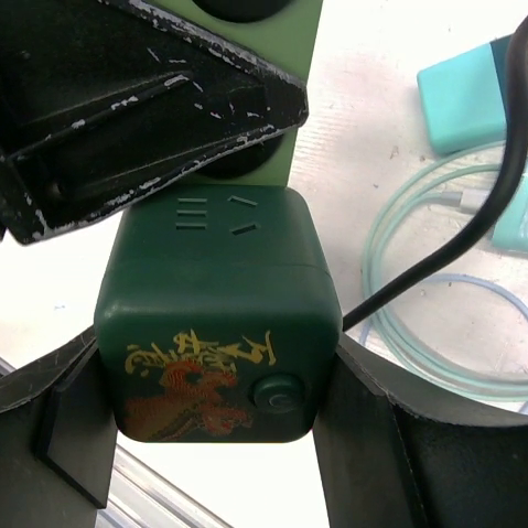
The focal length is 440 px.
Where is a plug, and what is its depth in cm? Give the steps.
Position in the image: (462, 88)
Endpoints: (460, 54), (484, 143)
Size in the image = sqrt((484 - 460)**2 + (143 - 54)**2) = 92 px
Physical size ~ 4.3 cm
Distance = focal length * physical size / size in the image = 440 * 4.3 / 92 = 20.6 cm
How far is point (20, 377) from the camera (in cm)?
9.0
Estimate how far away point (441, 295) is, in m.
0.229
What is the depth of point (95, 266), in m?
0.359
